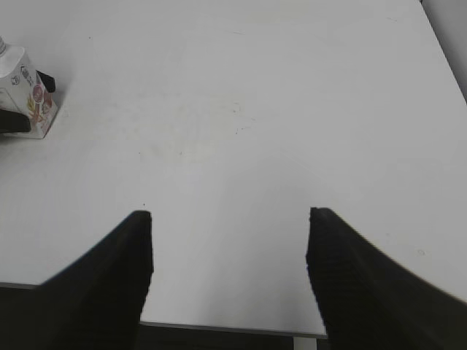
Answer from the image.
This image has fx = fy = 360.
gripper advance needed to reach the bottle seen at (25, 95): 30 cm
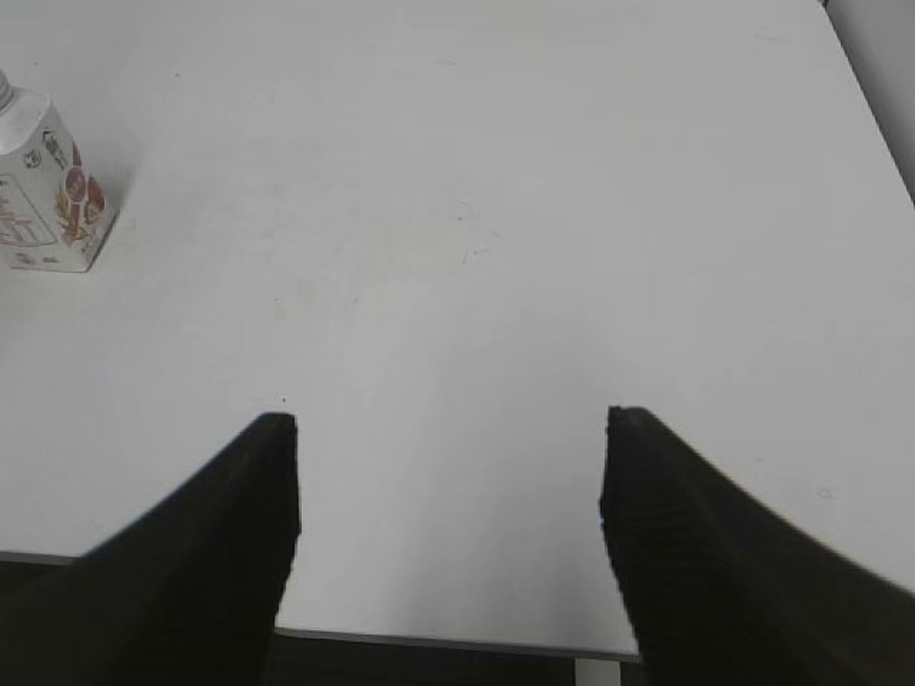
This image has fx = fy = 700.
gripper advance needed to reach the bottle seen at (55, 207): 31 cm
